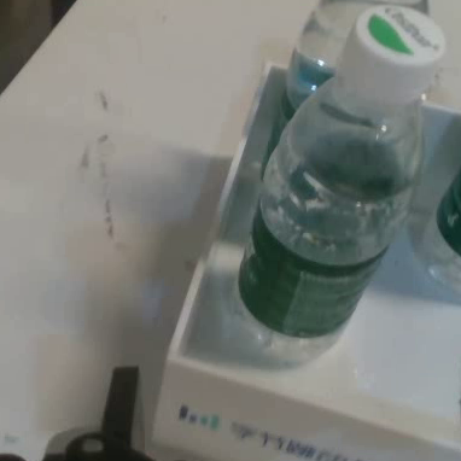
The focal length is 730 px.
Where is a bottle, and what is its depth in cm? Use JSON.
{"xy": [339, 179], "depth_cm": 27.4}
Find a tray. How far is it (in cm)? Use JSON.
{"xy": [361, 420], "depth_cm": 28.6}
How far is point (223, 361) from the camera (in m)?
0.375
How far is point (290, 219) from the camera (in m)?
0.292
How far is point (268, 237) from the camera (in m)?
0.310
